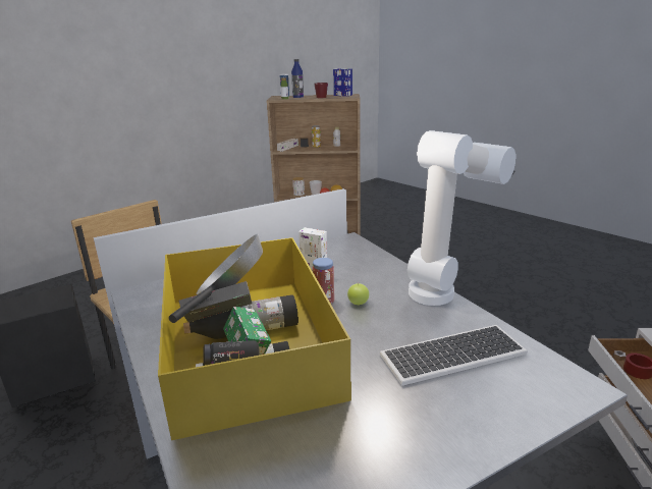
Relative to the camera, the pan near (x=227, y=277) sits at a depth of 1.258 metres.
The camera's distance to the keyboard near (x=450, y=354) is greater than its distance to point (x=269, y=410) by 0.177 metres.
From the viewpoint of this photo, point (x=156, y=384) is 1.182 metres away.
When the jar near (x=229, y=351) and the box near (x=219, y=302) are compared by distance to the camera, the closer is the jar.
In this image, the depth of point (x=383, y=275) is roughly 1.677 metres.
